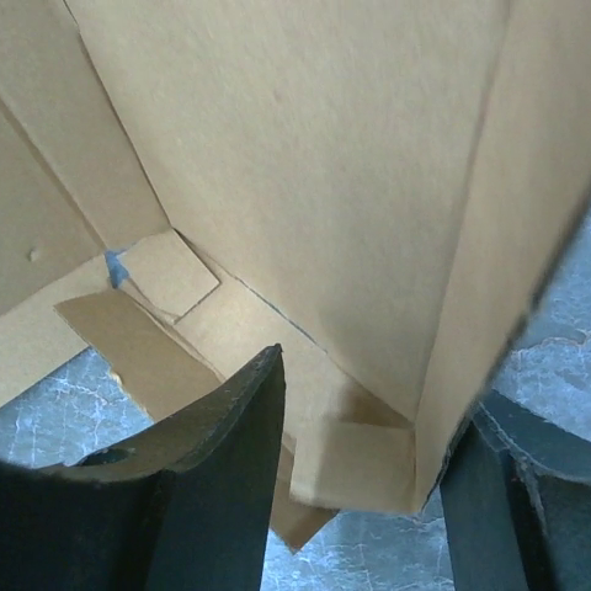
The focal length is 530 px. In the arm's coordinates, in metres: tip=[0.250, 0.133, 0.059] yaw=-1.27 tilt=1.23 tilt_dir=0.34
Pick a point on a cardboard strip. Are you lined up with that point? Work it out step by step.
Cardboard strip: pixel (12, 351)
Spot straight below the gripper: (366, 382)
Offset right in the image ≈ -0.137 m
Offset up in the image ≈ 0.013 m
Image right, in the arm's axes = (cos(yaw), sin(yaw)) = (cos(-1.27), sin(-1.27)) = (0.296, -0.955)
Image up, in the arm's axes = (-sin(yaw), cos(yaw)) = (0.955, 0.296)
Move = offset right × image right + offset up × image up = -0.137 × (0.296, -0.955) + 0.013 × (0.955, 0.296) = (-0.028, 0.135) m
New position = tip + move = (0.250, 0.133) + (-0.028, 0.135) = (0.222, 0.268) m
Distance to move = √((-0.028)² + 0.135²) = 0.138 m
Lined up (within 0.02 m)? 0.138 ≥ 0.02, so no
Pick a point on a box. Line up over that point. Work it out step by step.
Box: pixel (16, 153)
Spot straight below the gripper: (366, 382)
Offset right in the image ≈ -0.100 m
Offset up in the image ≈ 0.058 m
Image right, in the arm's axes = (cos(yaw), sin(yaw)) = (cos(-1.27), sin(-1.27)) = (0.296, -0.955)
Image up, in the arm's axes = (-sin(yaw), cos(yaw)) = (0.955, 0.296)
Move = offset right × image right + offset up × image up = -0.100 × (0.296, -0.955) + 0.058 × (0.955, 0.296) = (0.026, 0.113) m
New position = tip + move = (0.250, 0.133) + (0.026, 0.113) = (0.276, 0.246) m
Distance to move = √(0.026² + 0.113²) = 0.116 m
Lined up before moving (within 0.02 m)? 0.116 ≥ 0.02, so no
